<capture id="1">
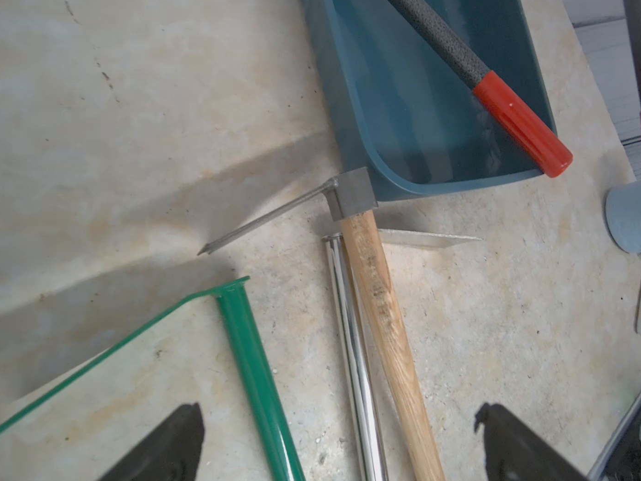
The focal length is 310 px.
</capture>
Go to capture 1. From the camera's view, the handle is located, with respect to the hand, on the right.
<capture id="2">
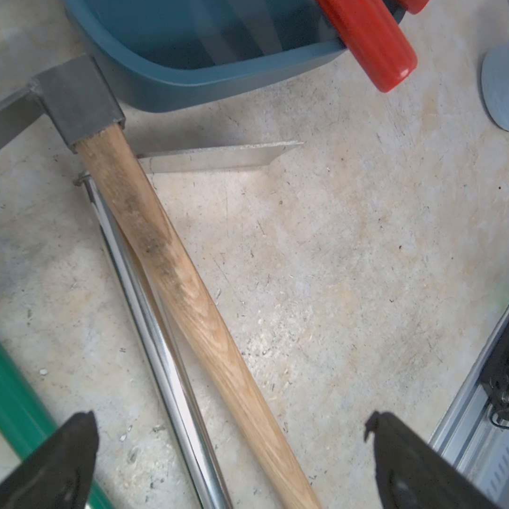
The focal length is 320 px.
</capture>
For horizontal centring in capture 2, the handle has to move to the right.
